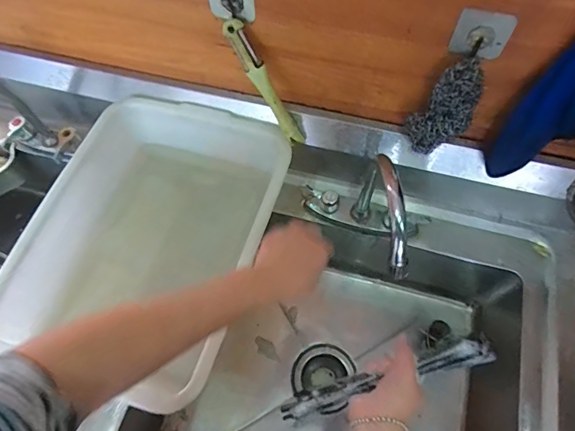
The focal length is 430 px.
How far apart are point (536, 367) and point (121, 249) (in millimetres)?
605

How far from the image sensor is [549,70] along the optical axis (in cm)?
45.5

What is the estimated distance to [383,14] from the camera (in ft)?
1.674

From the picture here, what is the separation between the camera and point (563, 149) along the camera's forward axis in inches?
21.34

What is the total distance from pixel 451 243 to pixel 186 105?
0.469 metres

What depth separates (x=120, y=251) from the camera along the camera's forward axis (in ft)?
2.106

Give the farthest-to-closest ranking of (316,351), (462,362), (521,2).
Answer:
(316,351) > (462,362) > (521,2)

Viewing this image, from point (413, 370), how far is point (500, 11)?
400 millimetres

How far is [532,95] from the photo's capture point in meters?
0.482

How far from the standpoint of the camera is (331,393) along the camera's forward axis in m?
0.502

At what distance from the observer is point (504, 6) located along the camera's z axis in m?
0.441

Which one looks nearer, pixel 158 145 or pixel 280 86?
pixel 280 86

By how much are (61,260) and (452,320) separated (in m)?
0.658

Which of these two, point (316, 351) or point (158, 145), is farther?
point (316, 351)

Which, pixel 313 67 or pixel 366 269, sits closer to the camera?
pixel 313 67

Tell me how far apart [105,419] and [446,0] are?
65.0 cm

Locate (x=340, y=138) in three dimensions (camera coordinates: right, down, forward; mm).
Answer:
(80, -115, 639)

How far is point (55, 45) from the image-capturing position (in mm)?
665

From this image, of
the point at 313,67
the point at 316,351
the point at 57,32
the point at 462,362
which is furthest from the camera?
the point at 316,351

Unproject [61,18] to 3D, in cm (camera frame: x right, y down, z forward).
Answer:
(-33.7, -29.4, 63.5)

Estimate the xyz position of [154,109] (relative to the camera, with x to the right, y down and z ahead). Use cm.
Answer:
(-20.1, -16.1, 64.4)

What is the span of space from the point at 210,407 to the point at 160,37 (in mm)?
620

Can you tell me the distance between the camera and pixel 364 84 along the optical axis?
0.598 meters
